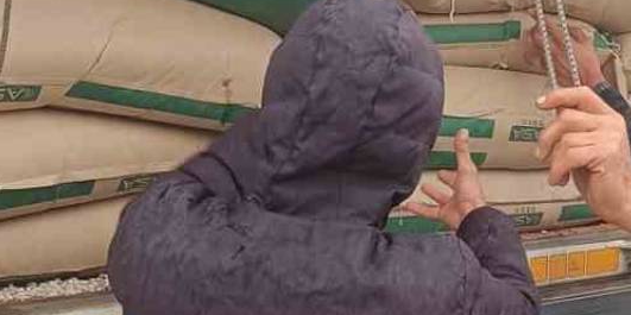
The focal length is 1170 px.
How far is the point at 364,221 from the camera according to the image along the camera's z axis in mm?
1397

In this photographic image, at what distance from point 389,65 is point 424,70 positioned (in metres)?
0.06

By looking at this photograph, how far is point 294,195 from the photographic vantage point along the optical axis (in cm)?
138

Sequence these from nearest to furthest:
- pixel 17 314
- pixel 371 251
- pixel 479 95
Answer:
pixel 371 251 → pixel 17 314 → pixel 479 95

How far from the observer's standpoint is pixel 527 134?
8.28ft

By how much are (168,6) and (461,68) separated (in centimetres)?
70

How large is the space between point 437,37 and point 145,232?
1.18 meters

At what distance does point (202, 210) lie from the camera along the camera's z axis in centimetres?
139

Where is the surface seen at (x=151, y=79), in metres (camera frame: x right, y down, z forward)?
(-0.27, -0.13, 2.05)

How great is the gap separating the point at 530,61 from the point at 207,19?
0.77 meters

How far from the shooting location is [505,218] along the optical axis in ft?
5.12

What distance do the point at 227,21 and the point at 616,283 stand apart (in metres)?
1.04

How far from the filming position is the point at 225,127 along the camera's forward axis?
2.18 meters

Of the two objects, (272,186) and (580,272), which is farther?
(580,272)

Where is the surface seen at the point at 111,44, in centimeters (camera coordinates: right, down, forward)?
(-33, -18, 200)

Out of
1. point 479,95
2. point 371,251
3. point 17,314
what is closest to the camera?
point 371,251

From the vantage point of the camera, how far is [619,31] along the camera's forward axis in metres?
2.71

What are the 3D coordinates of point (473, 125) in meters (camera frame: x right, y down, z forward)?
(0.33, -0.07, 2.45)

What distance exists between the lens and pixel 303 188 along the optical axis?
4.51 feet

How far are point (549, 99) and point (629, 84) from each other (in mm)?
1431

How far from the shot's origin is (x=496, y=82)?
2.52m

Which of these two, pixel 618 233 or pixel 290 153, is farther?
pixel 618 233
